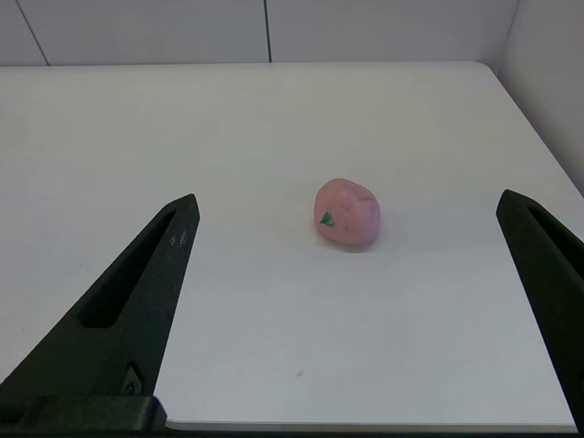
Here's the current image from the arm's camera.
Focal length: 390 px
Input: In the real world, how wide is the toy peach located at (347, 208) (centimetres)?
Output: About 5.6cm.
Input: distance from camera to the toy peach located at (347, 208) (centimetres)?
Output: Its depth is about 31.5cm.
